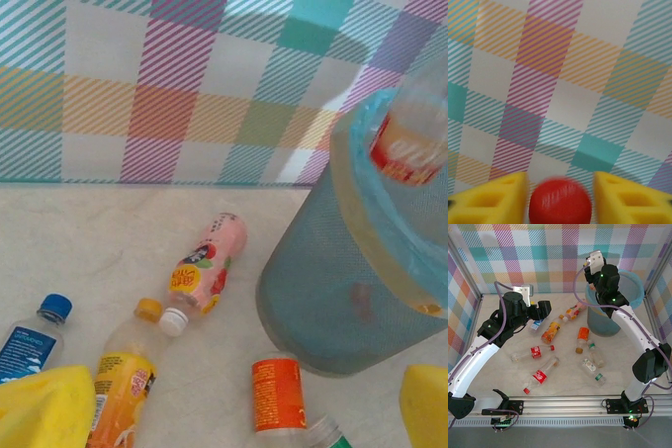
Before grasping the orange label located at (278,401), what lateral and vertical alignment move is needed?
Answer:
right 1.5 inches, down 10.9 inches
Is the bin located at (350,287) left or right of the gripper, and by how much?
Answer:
right 4.3 inches
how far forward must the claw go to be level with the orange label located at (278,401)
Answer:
9.4 inches
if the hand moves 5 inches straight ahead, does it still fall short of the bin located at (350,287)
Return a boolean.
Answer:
true
